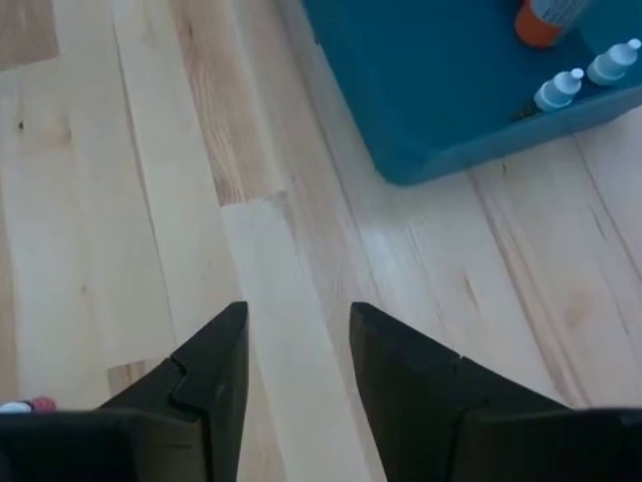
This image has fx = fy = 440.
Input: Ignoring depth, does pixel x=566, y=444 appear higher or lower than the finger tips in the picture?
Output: lower
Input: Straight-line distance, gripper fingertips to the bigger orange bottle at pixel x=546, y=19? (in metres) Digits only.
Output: 0.284
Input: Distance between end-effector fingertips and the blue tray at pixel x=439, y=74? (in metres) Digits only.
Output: 0.253
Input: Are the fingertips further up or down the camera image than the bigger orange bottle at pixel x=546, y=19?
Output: down
